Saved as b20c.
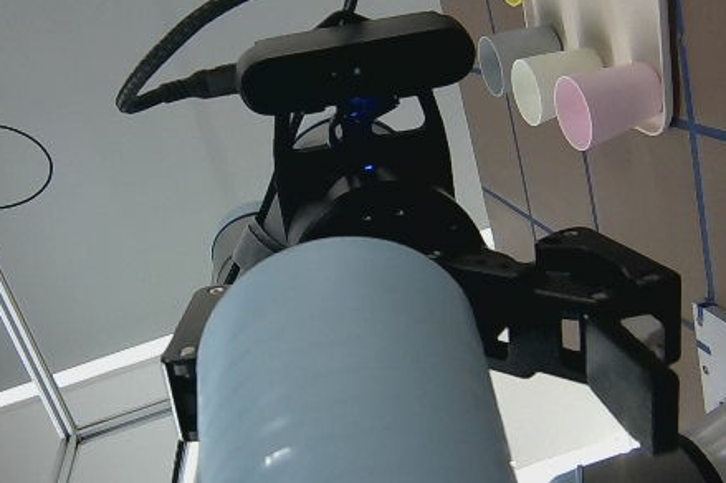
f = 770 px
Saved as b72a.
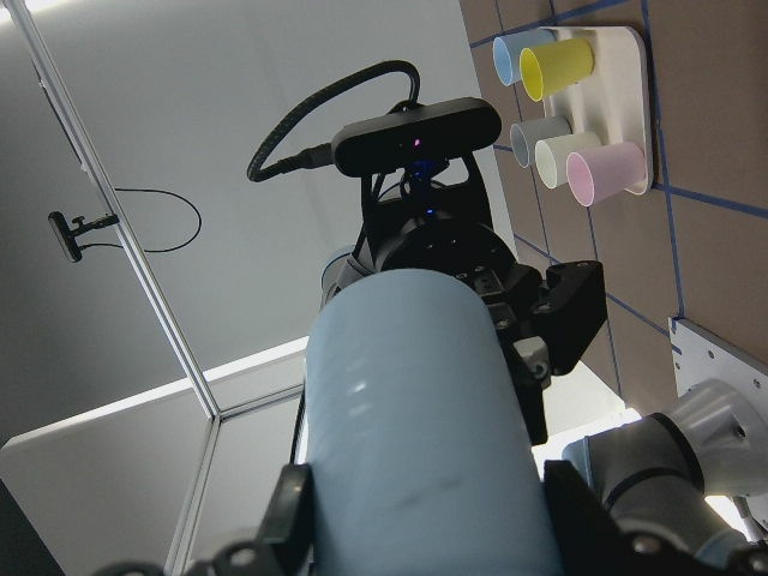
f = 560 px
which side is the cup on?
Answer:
Right.
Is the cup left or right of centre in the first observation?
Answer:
Right.
